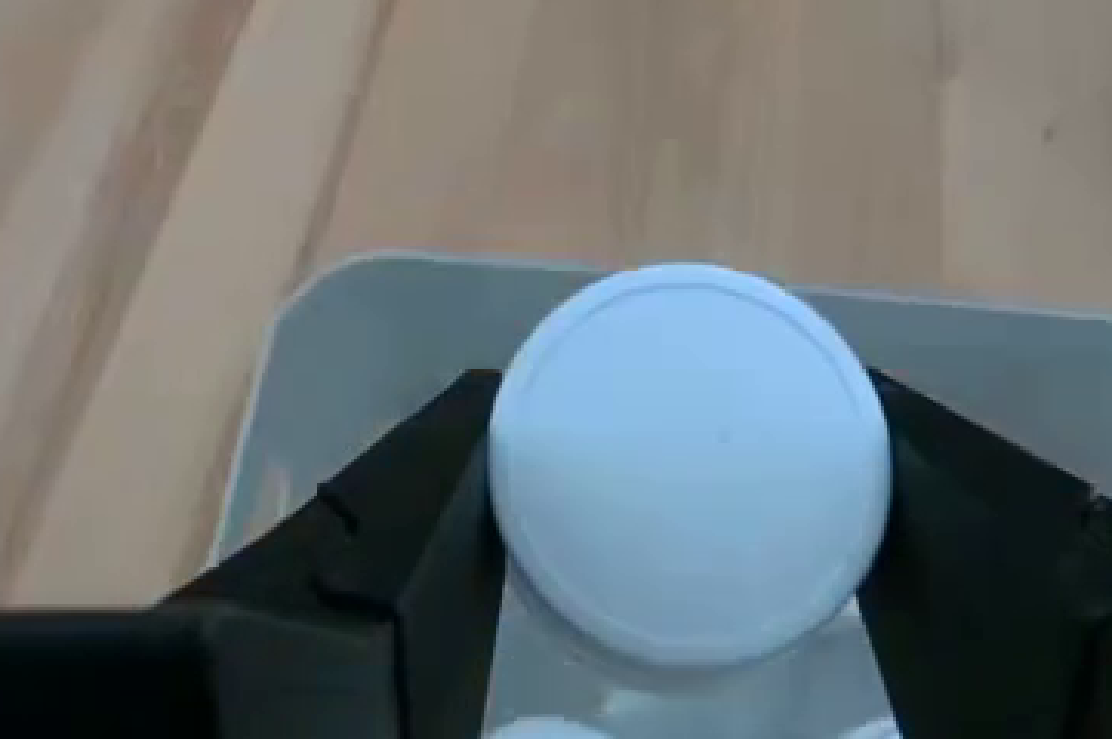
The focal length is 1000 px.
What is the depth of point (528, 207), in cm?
30.8
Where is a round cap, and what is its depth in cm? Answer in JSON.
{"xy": [691, 448], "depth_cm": 9.0}
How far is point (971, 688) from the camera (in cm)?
7.4
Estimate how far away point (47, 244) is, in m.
0.291
